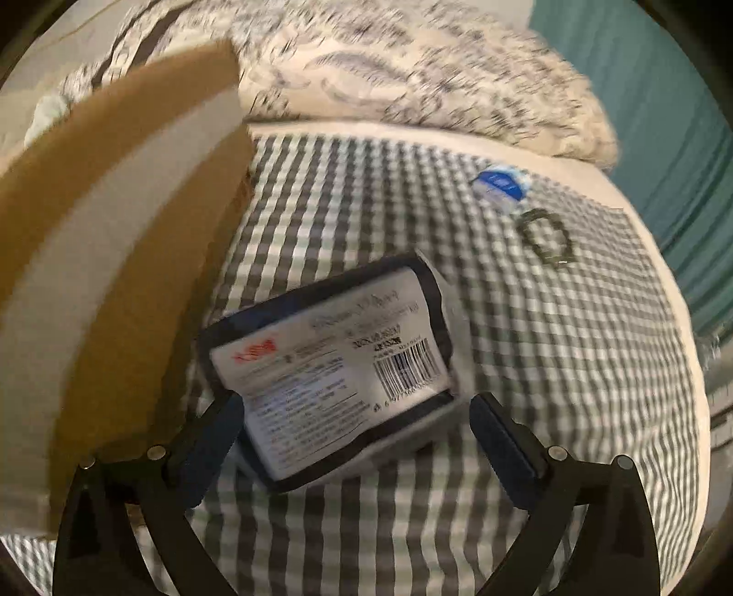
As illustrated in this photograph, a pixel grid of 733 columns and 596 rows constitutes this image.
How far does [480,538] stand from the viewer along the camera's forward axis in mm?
111

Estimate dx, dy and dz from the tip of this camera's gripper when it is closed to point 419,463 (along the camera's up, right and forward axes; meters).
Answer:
(-0.044, 0.034, 0.002)

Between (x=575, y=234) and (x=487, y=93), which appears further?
(x=487, y=93)

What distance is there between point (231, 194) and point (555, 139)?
509 mm

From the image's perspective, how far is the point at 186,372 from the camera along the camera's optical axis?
0.139 meters

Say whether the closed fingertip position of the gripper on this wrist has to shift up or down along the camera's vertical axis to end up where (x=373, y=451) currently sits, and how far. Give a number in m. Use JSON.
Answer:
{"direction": "down", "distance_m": 0.032}

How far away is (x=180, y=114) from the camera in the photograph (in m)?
0.087

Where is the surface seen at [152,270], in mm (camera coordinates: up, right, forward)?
(18, -84, 94)

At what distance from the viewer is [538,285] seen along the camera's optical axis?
207mm

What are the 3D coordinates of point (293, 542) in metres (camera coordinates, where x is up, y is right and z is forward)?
(-0.117, -0.032, 0.108)

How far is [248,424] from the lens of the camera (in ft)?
0.358

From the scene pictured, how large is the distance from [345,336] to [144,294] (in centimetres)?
8.9

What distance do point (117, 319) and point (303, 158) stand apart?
0.841ft

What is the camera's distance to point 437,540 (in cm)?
11.2

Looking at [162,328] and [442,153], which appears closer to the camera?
[162,328]

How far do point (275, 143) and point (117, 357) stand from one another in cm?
29.1

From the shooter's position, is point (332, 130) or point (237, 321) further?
point (332, 130)

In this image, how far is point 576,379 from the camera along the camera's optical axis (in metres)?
0.162

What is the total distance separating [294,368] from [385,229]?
0.483 ft

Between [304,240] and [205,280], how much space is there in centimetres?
8.4

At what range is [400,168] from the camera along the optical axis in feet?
0.878

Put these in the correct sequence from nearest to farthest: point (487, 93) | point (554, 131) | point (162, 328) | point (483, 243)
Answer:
point (162, 328), point (483, 243), point (487, 93), point (554, 131)

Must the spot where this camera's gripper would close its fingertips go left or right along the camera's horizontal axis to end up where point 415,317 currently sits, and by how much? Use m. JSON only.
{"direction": "right", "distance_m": 0.029}

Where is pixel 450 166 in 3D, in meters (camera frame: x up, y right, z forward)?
(0.170, 0.109, 0.280)

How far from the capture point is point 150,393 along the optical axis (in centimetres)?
9.6

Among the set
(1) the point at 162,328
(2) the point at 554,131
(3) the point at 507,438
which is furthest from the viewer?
(2) the point at 554,131

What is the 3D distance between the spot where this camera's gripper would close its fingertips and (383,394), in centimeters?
1.4
